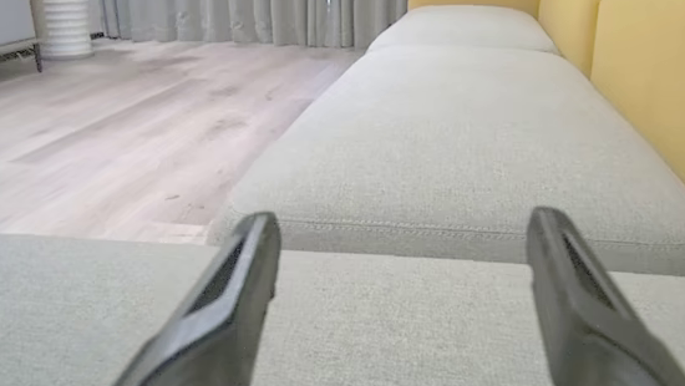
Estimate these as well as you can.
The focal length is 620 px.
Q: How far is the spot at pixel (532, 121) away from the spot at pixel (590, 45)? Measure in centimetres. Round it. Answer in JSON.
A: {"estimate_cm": 83}
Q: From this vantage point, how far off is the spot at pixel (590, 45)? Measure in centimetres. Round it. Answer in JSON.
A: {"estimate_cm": 155}
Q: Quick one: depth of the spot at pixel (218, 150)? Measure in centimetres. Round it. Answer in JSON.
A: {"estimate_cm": 190}
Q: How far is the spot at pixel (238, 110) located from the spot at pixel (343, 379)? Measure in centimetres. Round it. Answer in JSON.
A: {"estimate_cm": 211}
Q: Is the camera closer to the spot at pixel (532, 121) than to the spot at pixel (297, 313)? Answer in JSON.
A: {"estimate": false}
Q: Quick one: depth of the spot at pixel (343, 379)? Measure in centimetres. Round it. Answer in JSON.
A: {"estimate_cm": 33}
